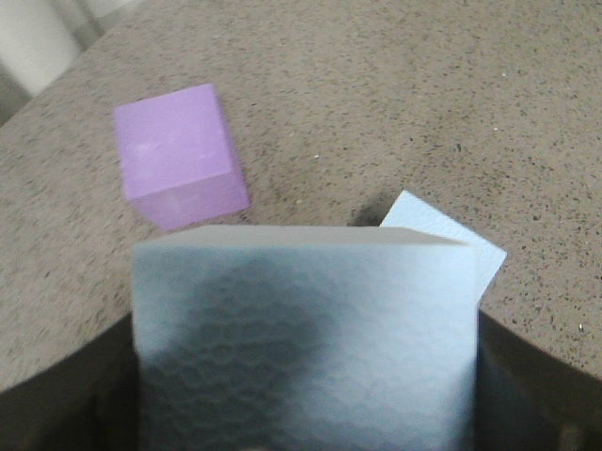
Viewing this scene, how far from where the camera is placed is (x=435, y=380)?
0.081 meters

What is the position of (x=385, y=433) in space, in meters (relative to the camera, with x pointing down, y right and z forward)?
(0.039, 0.014, 0.080)

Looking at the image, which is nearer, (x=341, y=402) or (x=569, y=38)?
(x=341, y=402)

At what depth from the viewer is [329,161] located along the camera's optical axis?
0.317 m

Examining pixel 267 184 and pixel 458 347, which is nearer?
pixel 458 347

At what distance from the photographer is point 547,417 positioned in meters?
0.063

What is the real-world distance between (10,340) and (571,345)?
0.335 meters

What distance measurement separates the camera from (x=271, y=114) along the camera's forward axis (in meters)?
0.333

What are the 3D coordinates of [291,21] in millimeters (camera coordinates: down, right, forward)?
(-143, -8, 361)

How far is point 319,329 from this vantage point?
0.260 ft

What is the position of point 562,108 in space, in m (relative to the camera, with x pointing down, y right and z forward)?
(-0.066, 0.180, 0.321)

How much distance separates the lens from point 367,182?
310 millimetres

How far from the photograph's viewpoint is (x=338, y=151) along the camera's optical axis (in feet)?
1.047

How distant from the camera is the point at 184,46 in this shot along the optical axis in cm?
35.8

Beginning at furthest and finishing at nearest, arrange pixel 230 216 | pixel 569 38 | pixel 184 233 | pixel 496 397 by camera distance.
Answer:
pixel 569 38 → pixel 230 216 → pixel 184 233 → pixel 496 397

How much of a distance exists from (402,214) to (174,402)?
0.575 feet

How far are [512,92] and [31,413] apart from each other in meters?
0.340

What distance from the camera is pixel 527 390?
0.069m

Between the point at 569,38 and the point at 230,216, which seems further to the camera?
the point at 569,38

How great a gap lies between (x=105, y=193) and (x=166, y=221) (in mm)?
58

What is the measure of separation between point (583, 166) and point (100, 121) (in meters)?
0.335

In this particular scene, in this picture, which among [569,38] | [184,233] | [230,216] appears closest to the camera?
[184,233]

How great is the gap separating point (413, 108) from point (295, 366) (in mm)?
278
